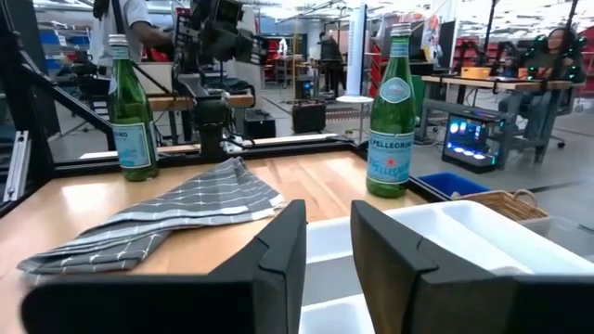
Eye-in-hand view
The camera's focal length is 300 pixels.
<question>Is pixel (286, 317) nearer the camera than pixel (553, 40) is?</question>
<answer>yes</answer>
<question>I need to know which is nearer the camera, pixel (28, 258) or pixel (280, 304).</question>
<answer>Depth-wise, of pixel (28, 258) and pixel (280, 304), the nearer is pixel (280, 304).</answer>
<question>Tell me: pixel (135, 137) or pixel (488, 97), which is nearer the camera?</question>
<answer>Depth-wise, of pixel (135, 137) and pixel (488, 97), the nearer is pixel (135, 137).</answer>
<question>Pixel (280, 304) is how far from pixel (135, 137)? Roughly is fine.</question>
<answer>Measured in 3D, the distance from pixel (135, 137) to pixel (280, 304) is 0.63 m.</answer>
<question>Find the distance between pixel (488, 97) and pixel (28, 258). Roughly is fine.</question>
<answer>The actual distance between pixel (488, 97) and pixel (28, 258) is close to 4.77 m.</answer>
